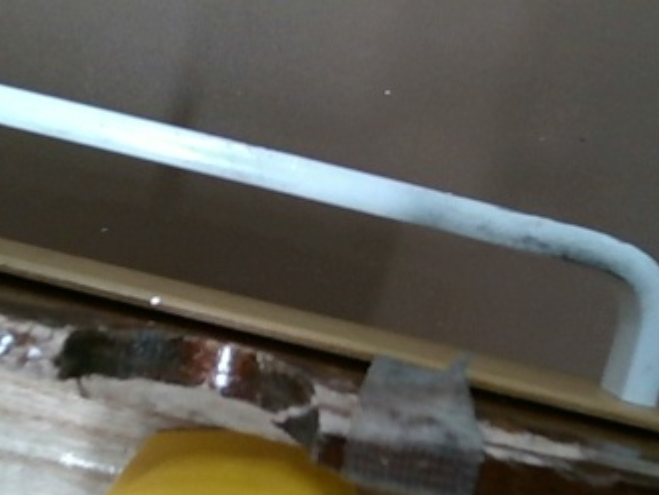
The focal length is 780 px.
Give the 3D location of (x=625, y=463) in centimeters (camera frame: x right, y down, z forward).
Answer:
(4.6, 3.4, 11.8)

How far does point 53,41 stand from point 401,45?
127mm

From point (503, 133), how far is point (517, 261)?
48 millimetres

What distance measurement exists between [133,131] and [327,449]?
0.071 m

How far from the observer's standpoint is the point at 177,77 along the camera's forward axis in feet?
0.949

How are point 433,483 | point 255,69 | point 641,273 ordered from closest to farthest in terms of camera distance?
point 433,483 < point 641,273 < point 255,69

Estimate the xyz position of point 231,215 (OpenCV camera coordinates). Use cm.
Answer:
(-3.7, -1.2, 29.3)

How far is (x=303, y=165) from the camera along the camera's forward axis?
148 mm

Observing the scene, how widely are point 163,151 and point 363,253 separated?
0.507ft

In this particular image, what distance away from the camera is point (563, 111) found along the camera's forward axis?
287 mm

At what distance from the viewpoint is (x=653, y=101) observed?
11.26 inches

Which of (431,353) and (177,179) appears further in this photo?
(177,179)

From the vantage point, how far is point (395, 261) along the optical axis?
0.967 feet

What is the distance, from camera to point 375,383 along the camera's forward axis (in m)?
0.123

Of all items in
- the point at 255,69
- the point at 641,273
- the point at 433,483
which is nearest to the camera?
the point at 433,483

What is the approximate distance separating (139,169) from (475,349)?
145 mm

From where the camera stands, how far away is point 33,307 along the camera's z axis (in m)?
0.121

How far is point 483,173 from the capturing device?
29.1cm

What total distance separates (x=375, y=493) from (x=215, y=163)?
0.090 m

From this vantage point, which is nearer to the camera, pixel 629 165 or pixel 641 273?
pixel 641 273

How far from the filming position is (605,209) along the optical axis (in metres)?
0.291

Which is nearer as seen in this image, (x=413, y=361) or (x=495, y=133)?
(x=413, y=361)

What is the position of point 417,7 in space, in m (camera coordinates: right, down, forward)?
(0.031, -0.084, 0.284)
